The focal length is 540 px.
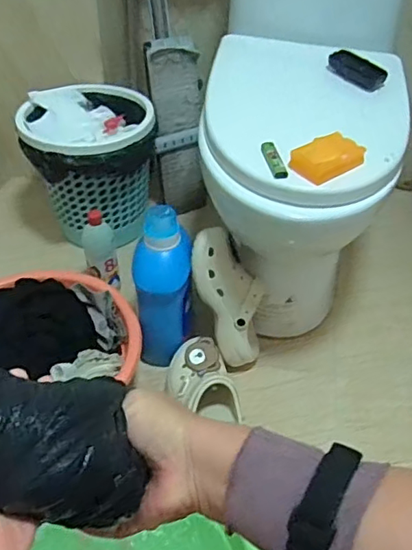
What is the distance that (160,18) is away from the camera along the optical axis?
111.3cm

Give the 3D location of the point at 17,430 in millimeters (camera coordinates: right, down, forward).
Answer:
(-112, 92, 348)

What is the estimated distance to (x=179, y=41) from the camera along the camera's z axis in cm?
112.5

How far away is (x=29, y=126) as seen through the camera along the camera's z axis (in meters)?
1.092

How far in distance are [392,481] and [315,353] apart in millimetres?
734

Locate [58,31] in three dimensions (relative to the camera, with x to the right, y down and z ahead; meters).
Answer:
(-0.304, -0.509, 1.135)

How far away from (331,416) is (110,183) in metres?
0.614

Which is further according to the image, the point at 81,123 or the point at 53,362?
the point at 81,123

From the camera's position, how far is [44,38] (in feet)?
3.744

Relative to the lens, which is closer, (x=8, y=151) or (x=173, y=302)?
(x=173, y=302)

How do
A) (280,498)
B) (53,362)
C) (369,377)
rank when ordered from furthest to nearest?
1. (369,377)
2. (53,362)
3. (280,498)

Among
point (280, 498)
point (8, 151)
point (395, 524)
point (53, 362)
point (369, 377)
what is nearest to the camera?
point (395, 524)

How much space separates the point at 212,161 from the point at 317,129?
19.8 cm

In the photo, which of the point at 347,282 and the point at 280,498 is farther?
the point at 347,282

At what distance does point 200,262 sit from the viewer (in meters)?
0.921

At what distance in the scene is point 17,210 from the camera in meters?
1.372

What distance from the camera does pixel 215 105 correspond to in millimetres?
890

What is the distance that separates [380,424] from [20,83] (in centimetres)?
100.5

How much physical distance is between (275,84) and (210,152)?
211 mm

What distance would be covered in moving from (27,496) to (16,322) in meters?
0.549

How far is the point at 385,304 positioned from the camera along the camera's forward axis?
1.128m

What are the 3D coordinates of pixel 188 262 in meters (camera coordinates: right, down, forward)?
(-0.028, -0.023, 0.920)

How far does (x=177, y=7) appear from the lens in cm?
122.3
